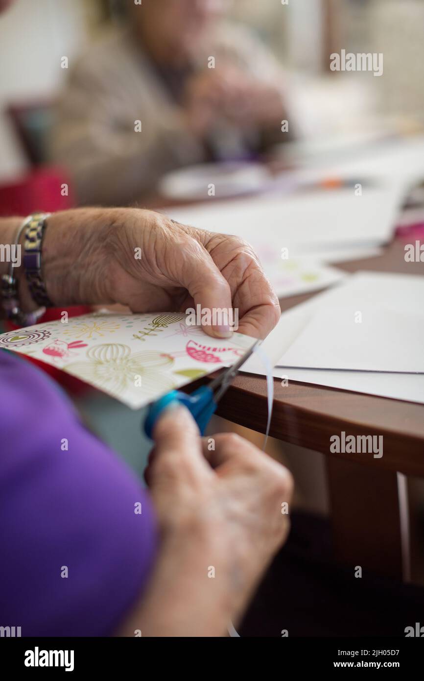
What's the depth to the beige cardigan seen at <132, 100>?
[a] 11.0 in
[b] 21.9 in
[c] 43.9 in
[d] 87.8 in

c

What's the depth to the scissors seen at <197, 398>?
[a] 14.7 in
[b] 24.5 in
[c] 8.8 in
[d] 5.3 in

a

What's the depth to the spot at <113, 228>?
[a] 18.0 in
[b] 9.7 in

a

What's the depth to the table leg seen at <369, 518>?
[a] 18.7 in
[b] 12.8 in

a

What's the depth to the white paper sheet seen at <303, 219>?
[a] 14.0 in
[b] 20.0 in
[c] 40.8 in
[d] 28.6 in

d

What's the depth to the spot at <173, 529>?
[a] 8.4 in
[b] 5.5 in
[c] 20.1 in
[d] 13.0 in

d

